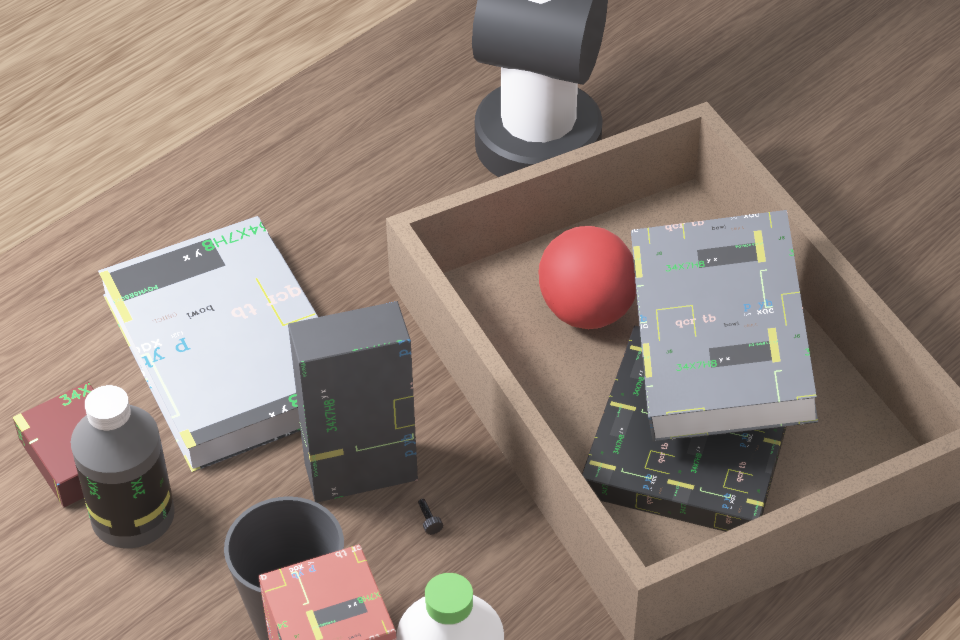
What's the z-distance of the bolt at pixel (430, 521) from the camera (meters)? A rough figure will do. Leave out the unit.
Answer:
1.4
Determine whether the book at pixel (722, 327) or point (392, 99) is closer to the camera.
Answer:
book at pixel (722, 327)
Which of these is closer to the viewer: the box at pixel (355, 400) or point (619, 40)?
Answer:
box at pixel (355, 400)
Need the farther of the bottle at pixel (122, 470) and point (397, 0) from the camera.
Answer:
point (397, 0)
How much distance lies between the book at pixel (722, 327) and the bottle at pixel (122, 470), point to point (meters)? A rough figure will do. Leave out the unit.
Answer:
0.5
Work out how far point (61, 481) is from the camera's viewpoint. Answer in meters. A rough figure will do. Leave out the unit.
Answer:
1.5
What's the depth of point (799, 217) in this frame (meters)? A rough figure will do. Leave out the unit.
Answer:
1.6
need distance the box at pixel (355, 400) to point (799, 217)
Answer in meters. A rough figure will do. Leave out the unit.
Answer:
0.4
